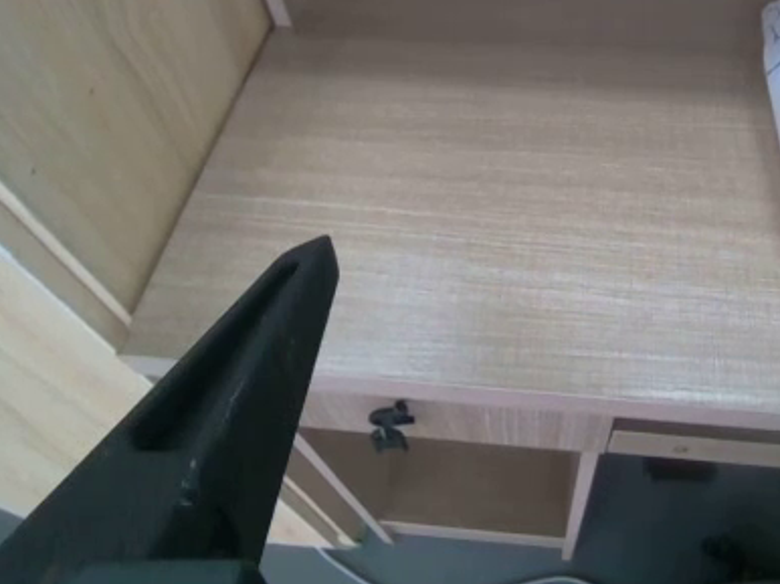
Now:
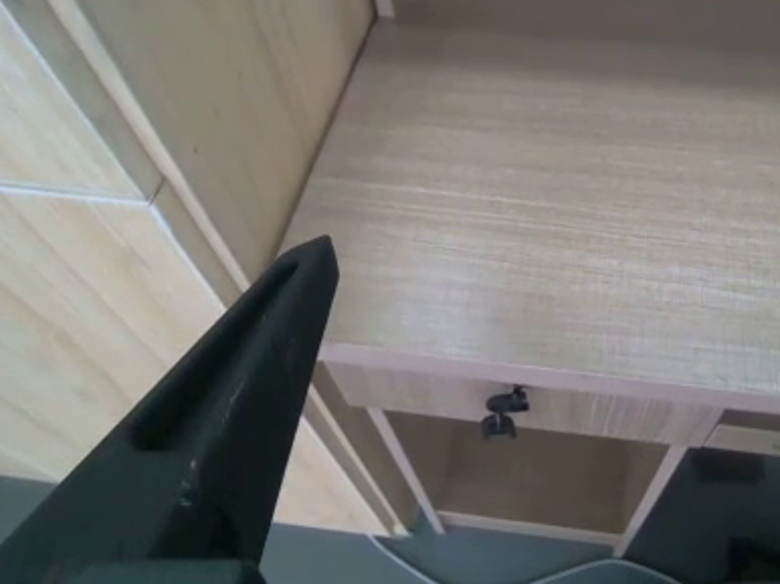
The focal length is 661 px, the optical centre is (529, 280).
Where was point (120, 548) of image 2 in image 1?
on the gripper
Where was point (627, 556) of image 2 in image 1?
[571, 565]
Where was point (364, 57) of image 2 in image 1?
[257, 68]
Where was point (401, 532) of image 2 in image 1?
[347, 543]
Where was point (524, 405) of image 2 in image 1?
[408, 418]
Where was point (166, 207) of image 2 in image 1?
[3, 231]
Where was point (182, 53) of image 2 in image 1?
[8, 74]
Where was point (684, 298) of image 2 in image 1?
[563, 304]
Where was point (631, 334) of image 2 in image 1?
[506, 343]
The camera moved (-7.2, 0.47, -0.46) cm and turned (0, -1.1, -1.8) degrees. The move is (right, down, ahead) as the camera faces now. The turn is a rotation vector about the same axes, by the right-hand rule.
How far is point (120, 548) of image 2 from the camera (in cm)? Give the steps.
Match in image 1: it moves with the camera, so can't triangulate
Depth by eye ≈ 6.8 cm
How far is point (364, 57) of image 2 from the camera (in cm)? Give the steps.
Match in image 1: (257, 68)
Lens distortion: small
Without the rotation = (257, 68) rotated by (0, 1.1, 1.8) degrees = (278, 61)
Shift in x = 278 − 364 = -86 px
Pixels from centre = 278 − 529 = -251 px
Depth = (focal length × move right − pixels from centre × move ahead) / shift = (661 × (-7.2) − (-251) × (-0.46)) / (-86) = (-4759.2 − 115.46) / (-86) = -4874.66 / (-86) = 56.7 cm
